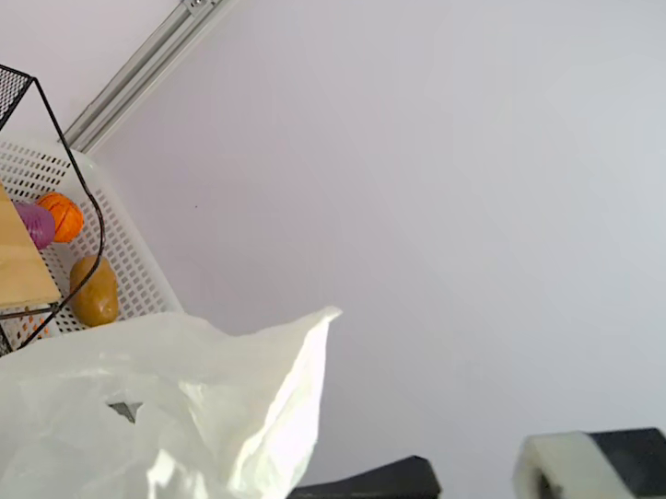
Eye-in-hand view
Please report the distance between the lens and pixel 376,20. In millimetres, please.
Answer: 756 mm
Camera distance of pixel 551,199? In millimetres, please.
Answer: 726 mm
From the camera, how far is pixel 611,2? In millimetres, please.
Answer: 709 mm
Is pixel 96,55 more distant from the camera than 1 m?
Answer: no
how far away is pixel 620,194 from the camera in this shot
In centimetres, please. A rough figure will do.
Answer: 71 cm
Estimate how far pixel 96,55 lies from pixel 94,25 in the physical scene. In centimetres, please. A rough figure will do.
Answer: 5 cm
